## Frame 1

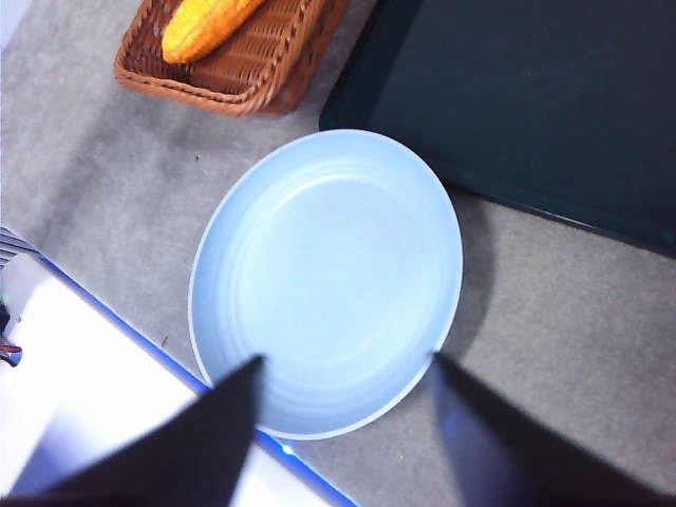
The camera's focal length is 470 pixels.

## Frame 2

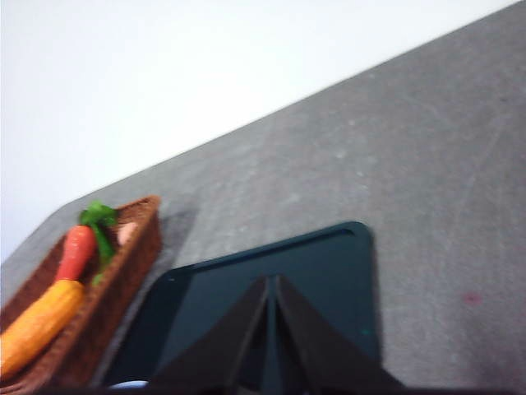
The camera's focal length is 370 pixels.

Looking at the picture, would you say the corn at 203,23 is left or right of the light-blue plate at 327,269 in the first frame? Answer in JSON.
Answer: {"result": "left"}
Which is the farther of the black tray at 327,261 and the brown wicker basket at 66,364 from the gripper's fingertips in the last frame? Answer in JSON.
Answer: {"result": "brown wicker basket"}
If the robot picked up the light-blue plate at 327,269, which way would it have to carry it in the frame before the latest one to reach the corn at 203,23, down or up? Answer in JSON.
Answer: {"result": "up"}
